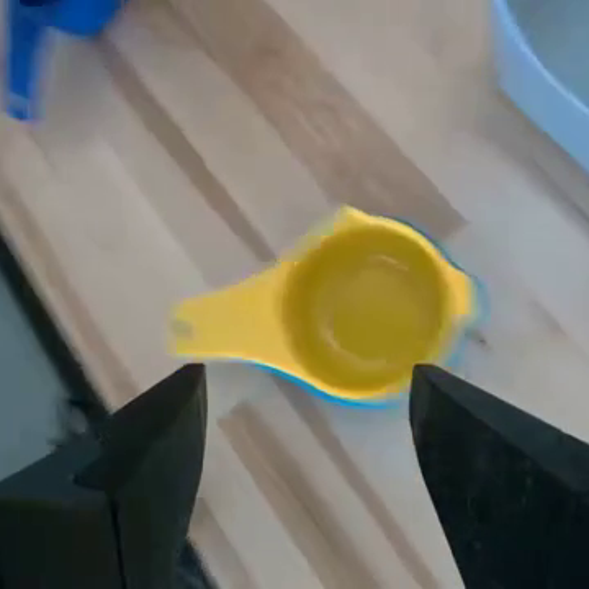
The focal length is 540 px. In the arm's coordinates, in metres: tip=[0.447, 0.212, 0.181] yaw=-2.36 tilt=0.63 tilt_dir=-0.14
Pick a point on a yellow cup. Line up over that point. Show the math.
Yellow cup: pixel (368, 311)
Going straight down, the gripper lands at: (422, 376)
Offset right in the image ≈ -0.021 m
Offset up in the image ≈ 0.032 m
Image right, in the arm's axes = (cos(yaw), sin(yaw)) = (cos(-2.36), sin(-2.36)) = (-0.710, -0.704)
Image up, in the arm's axes = (-sin(yaw), cos(yaw)) = (0.704, -0.710)
Move = offset right × image right + offset up × image up = -0.021 × (-0.710, -0.704) + 0.032 × (0.704, -0.710) = (0.037, -0.008) m
Target = tip + move = (0.447, 0.212) + (0.037, -0.008) = (0.484, 0.204) m
Distance to move = √(0.037² + (-0.008)²) = 0.038 m
Lined up before moving (within 0.02 m)? 0.038 ≥ 0.02, so no
